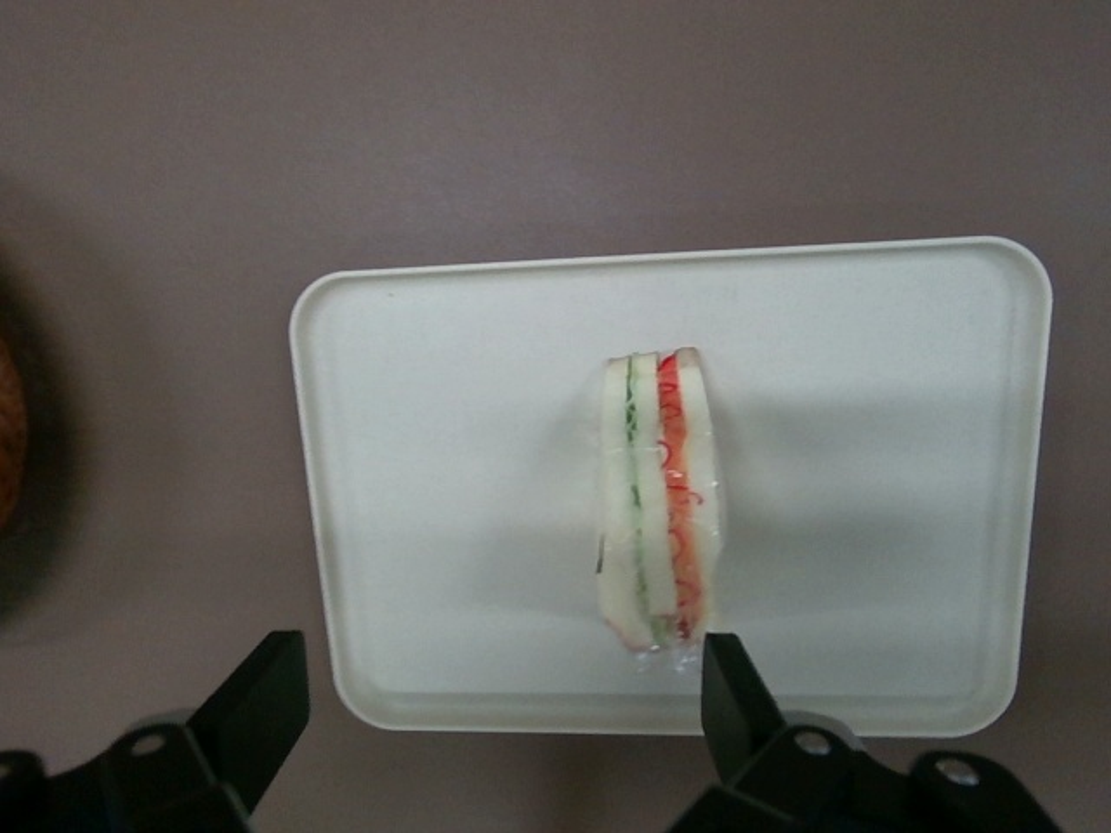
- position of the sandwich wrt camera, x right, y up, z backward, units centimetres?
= (4.3, -3.3, -29.2)
